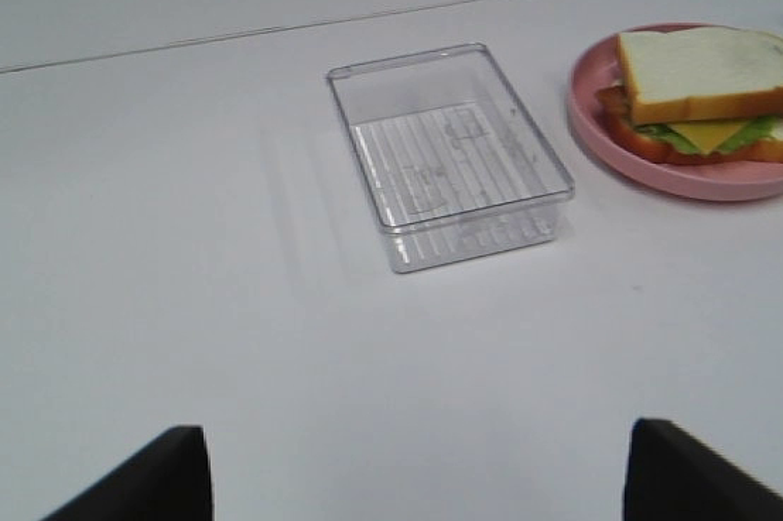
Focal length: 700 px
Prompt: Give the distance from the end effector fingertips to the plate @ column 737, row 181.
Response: The plate @ column 737, row 181 is 0.444 metres away.

